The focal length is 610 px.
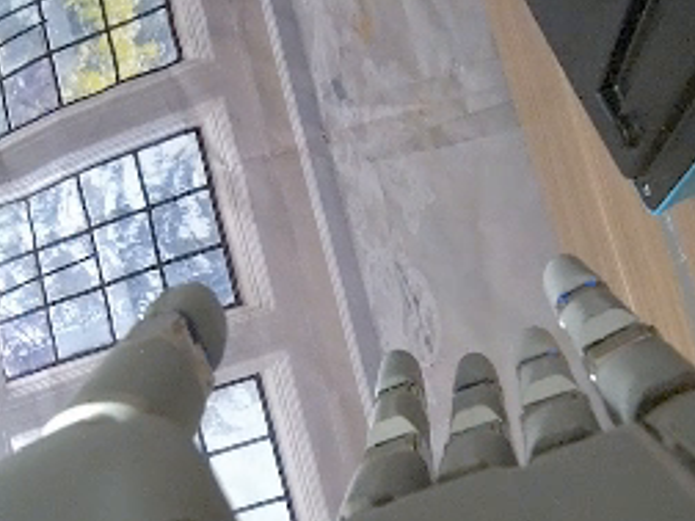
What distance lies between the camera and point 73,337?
24.55 inches

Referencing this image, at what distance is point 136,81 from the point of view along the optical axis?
0.642 metres

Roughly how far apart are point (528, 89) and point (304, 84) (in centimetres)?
21.5

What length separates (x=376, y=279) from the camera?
1.896 feet

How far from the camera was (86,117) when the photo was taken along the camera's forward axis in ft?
2.128

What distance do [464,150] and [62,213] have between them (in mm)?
407

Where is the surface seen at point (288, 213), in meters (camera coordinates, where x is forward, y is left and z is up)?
(0.597, 0.055, 0.038)

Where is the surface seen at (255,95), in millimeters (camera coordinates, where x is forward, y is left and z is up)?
(619, 88, 144)

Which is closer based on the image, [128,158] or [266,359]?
[266,359]

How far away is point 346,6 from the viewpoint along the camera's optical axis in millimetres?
622

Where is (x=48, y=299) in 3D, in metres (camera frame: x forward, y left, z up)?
(0.636, 0.302, -0.039)

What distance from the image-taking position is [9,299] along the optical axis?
25.46 inches

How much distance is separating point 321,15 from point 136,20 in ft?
0.617

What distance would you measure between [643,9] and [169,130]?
504mm

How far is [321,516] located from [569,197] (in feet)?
1.118

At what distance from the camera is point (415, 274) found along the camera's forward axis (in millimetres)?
575

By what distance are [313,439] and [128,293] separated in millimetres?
227

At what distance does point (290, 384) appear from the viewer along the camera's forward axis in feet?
1.886

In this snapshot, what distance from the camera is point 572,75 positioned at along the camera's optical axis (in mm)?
267

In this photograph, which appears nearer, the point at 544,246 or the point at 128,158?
the point at 544,246
